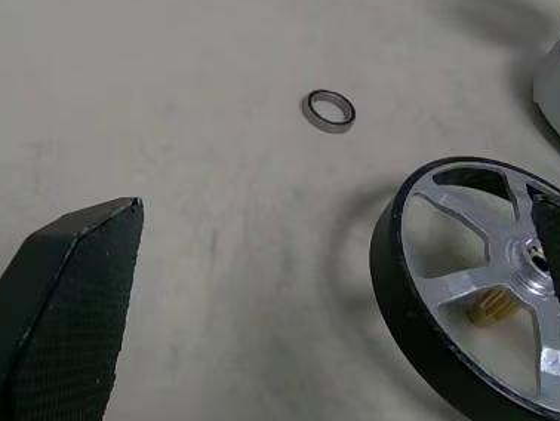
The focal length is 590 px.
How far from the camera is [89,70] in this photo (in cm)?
19.5

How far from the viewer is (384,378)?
0.16 m

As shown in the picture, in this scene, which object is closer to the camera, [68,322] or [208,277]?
[68,322]

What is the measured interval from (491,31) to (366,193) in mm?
150

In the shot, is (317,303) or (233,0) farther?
(233,0)

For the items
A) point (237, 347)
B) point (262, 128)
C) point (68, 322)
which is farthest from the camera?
point (262, 128)

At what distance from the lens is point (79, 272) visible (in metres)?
0.07

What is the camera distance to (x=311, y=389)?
14.9 cm

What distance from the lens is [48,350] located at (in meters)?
0.07

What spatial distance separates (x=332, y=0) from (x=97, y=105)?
0.13 m

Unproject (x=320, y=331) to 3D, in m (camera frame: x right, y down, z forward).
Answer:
(0.011, 0.032, 0.160)

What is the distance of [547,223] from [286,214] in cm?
9.5

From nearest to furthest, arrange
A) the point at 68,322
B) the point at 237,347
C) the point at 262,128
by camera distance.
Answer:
the point at 68,322
the point at 237,347
the point at 262,128

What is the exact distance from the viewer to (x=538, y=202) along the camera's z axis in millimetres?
103

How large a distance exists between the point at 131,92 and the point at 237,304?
0.08 meters

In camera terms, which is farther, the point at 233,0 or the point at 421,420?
the point at 233,0

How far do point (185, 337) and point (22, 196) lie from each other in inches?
2.31

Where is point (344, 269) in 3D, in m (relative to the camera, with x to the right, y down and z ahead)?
(0.019, 0.017, 0.176)

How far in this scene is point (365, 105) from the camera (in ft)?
0.75

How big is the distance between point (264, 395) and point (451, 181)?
8.8cm

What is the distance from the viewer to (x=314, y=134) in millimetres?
211

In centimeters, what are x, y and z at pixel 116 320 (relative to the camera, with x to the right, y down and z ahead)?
(-2.5, 1.7, 9.0)

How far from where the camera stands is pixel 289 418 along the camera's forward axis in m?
0.14
